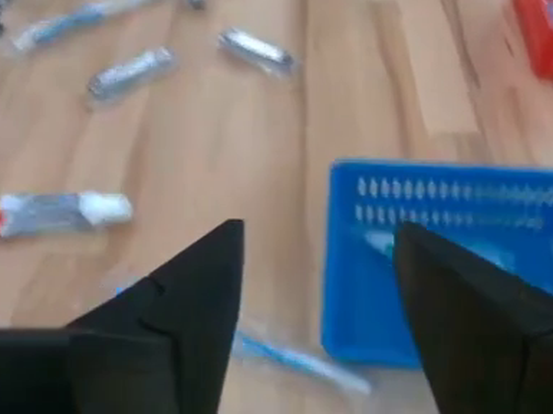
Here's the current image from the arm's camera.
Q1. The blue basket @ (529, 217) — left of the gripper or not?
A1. No

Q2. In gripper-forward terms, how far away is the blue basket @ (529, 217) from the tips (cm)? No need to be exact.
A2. About 17 centimetres.

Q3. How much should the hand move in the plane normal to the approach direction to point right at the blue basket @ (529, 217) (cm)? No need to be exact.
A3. 14 centimetres right / 8 centimetres down.

